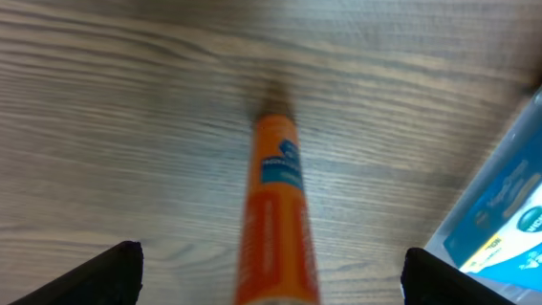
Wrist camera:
Between point (87, 177) and point (69, 267), the object deeper in the scene is point (69, 267).
Measured from the camera, point (47, 171) is 0.21m away.
From where the picture was taken, point (224, 65) is about 0.17m away.
A string stretched from point (224, 65) to point (47, 171) would measure 0.15m.
Checking point (226, 86) against point (21, 167), the one with less depth is point (226, 86).
The depth of point (37, 107) is 0.19m.
